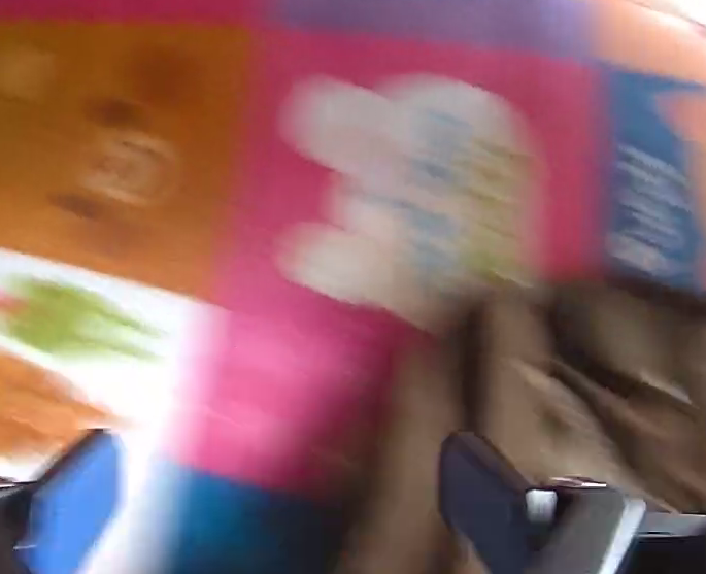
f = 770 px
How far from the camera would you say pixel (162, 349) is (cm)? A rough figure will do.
I'd estimate 31 cm.
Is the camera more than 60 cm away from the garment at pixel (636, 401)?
No.
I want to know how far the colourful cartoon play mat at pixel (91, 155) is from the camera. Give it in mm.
Estimated at 404 mm.
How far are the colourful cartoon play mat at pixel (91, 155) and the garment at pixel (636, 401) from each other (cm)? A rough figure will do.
approx 31 cm
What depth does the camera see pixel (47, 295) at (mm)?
Around 315 mm.
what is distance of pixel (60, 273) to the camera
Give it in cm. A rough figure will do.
About 33 cm.
